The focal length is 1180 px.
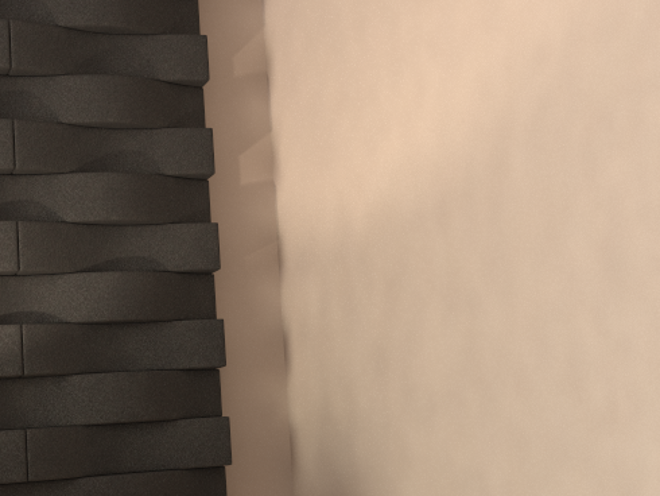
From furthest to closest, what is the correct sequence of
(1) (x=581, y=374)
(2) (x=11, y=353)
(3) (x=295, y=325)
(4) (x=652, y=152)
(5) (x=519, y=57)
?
(3) (x=295, y=325)
(2) (x=11, y=353)
(5) (x=519, y=57)
(1) (x=581, y=374)
(4) (x=652, y=152)

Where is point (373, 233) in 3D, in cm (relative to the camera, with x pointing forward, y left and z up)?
(212, -8, 2)

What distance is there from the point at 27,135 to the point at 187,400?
61 centimetres

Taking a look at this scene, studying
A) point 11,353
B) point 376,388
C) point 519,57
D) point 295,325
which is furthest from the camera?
point 295,325

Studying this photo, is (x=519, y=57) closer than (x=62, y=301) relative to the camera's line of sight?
Yes

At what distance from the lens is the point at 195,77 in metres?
2.50

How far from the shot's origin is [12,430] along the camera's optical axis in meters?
2.24

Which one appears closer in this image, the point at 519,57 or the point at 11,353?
the point at 519,57

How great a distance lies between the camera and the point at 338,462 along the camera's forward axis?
2276 mm

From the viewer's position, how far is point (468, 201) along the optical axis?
1.79 metres

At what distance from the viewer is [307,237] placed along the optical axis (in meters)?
2.43

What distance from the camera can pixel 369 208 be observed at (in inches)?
84.0

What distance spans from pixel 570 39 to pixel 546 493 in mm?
606

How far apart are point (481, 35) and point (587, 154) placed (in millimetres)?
337

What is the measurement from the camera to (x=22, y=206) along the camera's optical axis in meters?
2.35

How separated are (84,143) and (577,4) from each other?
120 cm

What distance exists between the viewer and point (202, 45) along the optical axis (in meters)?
2.51

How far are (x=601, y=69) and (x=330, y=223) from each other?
0.92 meters

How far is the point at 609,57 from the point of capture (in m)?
1.46

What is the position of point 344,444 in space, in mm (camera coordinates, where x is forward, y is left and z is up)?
(2252, -27, -375)

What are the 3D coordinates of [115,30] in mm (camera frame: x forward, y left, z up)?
(2464, 436, 443)

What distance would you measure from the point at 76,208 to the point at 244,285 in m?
0.40

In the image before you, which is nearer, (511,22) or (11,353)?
(511,22)
